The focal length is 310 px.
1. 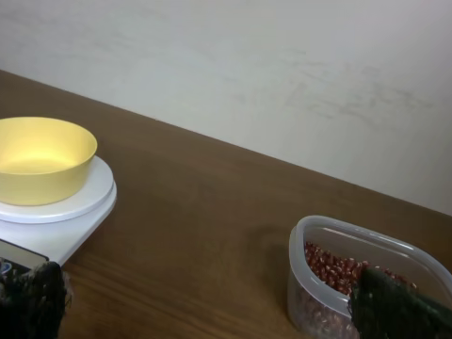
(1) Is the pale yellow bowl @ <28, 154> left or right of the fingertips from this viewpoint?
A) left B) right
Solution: A) left
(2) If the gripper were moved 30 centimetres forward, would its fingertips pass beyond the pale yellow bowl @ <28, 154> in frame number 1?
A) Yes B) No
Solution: A) Yes
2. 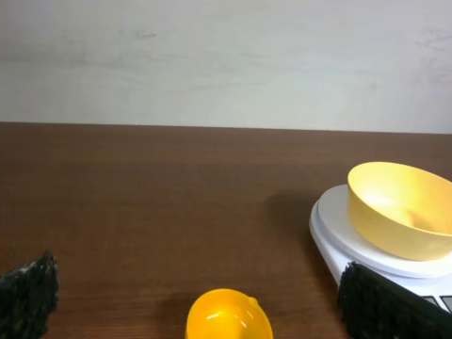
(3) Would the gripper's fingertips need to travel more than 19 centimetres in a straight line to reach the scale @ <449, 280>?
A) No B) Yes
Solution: B) Yes
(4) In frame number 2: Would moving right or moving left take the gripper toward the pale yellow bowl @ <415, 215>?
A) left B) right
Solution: B) right
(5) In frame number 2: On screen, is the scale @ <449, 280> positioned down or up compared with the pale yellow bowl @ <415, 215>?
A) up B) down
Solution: B) down
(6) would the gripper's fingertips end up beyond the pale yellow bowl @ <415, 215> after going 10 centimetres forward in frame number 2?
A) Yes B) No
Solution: B) No
